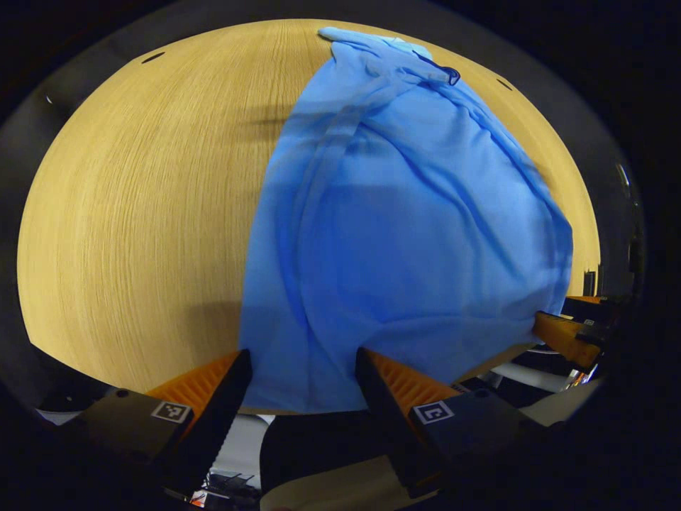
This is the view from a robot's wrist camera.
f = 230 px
(1) the depth at the wooden table @ x=132, y=233? I need it in mm. Leave out the unit.
Solution: 120
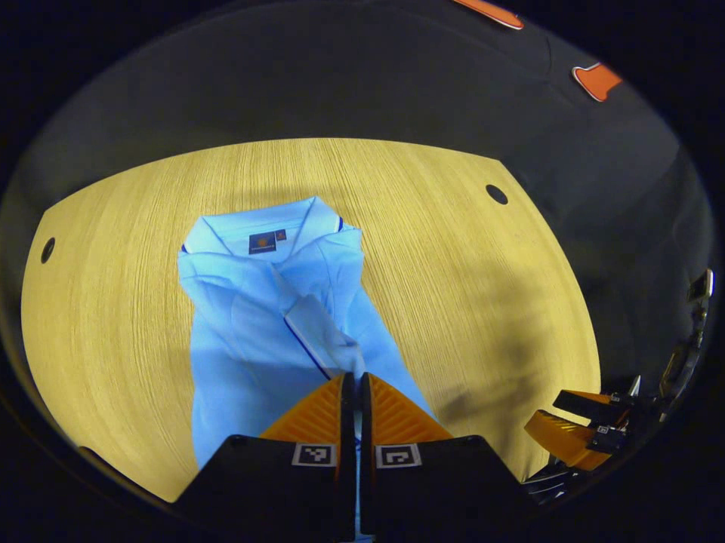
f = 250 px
(2) the depth at the point at x=252, y=219? I need it in mm. Leave out the unit.
Solution: 243
